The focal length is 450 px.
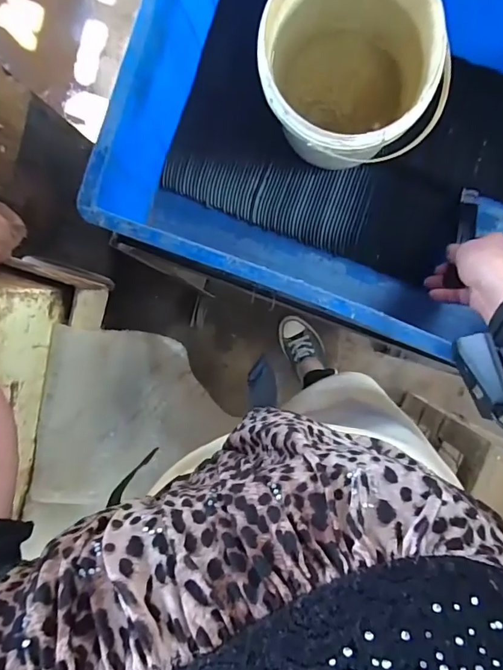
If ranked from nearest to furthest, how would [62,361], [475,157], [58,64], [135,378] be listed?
1. [62,361]
2. [475,157]
3. [135,378]
4. [58,64]

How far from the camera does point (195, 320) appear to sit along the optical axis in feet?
3.924

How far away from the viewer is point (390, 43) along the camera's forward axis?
0.475 meters

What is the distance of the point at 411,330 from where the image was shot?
16.02 inches

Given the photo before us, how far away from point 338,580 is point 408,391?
3.625 ft

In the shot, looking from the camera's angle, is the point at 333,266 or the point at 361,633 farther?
the point at 333,266

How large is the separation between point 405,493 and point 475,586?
1.62 inches

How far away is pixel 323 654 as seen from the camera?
0.145 metres

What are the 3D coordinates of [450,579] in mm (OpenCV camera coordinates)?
(74, 91, 157)

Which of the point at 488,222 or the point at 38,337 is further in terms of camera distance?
the point at 488,222

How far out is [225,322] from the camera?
119.1 centimetres

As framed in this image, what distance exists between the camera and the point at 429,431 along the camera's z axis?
976mm

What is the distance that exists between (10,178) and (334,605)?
729 mm

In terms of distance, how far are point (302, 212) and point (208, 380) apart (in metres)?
0.717

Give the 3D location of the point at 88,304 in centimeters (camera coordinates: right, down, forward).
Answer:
(-17.6, -3.2, 50.4)

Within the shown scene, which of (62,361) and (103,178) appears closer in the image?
(103,178)

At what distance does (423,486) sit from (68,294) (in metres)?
0.410

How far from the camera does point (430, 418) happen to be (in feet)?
3.295

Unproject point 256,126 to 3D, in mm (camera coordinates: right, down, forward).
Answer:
(7, -244, 550)

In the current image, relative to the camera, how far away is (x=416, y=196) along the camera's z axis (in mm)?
540

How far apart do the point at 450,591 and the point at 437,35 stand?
0.438 meters

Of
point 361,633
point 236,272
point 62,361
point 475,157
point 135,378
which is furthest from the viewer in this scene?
point 135,378

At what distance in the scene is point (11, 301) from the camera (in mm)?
397
